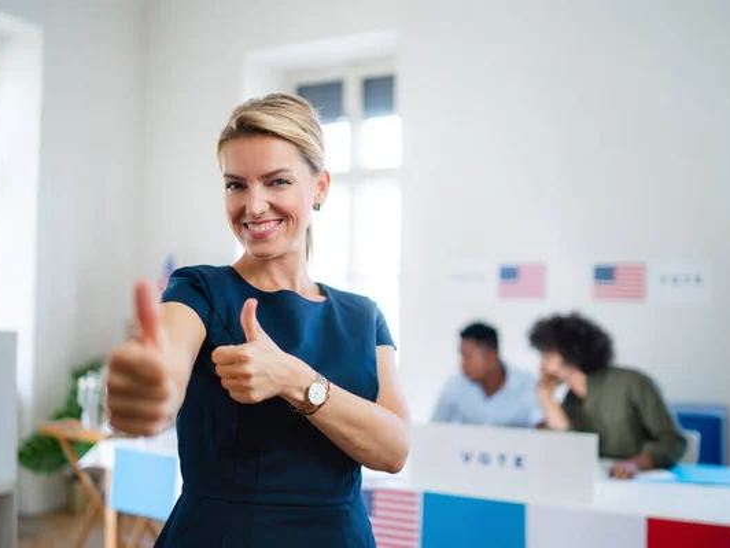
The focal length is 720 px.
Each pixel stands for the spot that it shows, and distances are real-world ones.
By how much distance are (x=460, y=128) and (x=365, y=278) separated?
58.7 inches

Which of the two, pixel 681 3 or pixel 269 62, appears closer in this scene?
pixel 681 3

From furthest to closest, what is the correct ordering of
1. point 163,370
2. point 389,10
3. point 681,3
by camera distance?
point 389,10, point 681,3, point 163,370

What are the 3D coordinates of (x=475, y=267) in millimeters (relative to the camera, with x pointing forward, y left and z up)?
(5127, -786, 49)

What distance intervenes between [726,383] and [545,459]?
2614mm

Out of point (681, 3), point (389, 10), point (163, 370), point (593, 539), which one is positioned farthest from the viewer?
point (389, 10)

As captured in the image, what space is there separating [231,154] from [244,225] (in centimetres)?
10

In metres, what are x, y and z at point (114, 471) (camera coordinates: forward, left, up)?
(3.04, 1.07, -0.85)

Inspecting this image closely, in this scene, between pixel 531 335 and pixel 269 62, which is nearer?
pixel 531 335

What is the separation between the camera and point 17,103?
5.38 metres

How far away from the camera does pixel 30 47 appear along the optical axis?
5349mm

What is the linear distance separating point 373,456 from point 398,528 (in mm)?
1744

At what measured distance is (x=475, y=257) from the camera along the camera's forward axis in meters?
5.13

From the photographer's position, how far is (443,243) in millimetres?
5258

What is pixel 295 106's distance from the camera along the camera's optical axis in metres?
1.03

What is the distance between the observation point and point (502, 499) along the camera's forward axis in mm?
2369

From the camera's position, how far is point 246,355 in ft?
2.65

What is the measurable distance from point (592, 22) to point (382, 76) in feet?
5.99

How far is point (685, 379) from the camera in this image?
452 centimetres

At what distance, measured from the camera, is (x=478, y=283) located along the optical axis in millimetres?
5100

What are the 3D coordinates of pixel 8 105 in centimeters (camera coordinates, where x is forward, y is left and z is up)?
(540, 272, 129)

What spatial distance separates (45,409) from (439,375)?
118 inches
